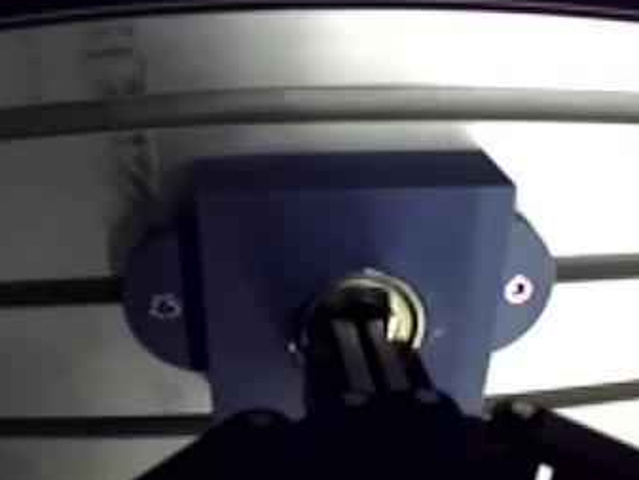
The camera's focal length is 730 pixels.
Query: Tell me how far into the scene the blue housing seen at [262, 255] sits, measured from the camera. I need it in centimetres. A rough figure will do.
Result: 17 centimetres
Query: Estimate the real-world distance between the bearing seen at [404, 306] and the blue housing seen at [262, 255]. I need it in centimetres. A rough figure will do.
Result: 4 centimetres
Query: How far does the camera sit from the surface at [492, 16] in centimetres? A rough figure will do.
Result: 17 centimetres
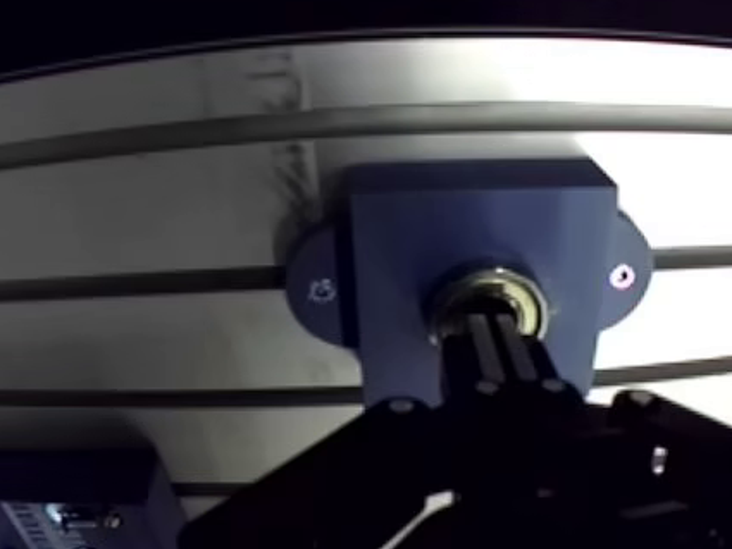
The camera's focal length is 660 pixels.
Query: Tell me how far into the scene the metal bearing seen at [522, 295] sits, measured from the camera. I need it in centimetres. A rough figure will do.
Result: 18 centimetres
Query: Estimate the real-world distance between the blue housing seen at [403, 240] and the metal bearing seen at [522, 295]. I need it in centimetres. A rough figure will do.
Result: 4 centimetres
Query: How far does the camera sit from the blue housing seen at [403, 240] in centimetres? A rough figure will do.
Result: 18 centimetres
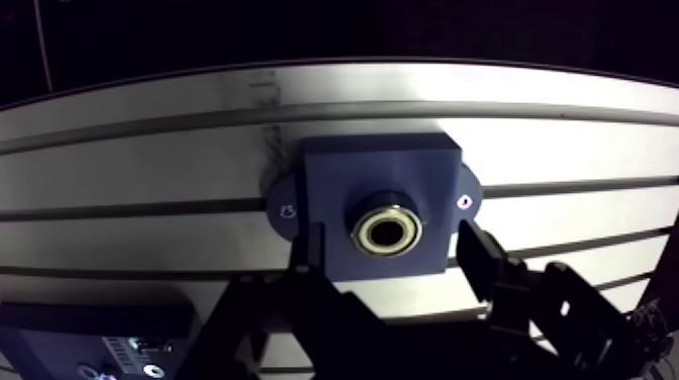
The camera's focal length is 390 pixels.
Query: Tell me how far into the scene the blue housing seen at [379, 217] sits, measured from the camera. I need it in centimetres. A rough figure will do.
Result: 18 centimetres
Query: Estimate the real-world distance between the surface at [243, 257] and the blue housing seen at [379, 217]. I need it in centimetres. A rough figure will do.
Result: 9 centimetres
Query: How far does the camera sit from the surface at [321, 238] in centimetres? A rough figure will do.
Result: 16 centimetres
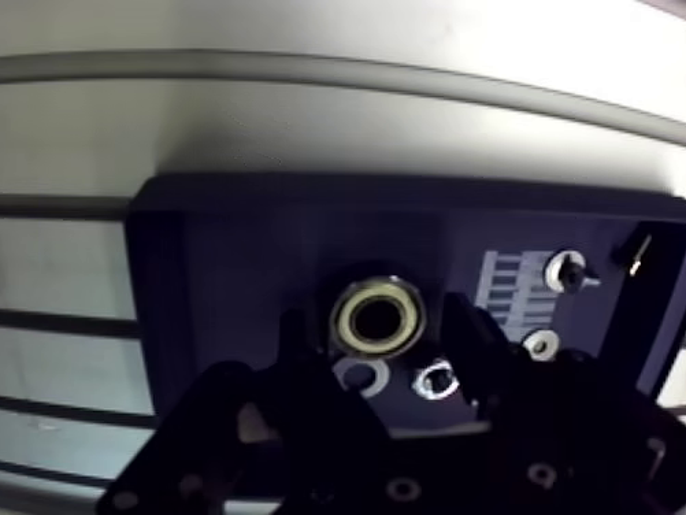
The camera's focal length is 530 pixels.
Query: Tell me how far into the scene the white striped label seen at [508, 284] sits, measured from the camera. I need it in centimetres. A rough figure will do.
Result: 19 centimetres
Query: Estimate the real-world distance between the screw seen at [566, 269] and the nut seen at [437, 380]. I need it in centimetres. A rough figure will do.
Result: 7 centimetres
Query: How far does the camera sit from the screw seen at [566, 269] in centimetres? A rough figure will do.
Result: 19 centimetres
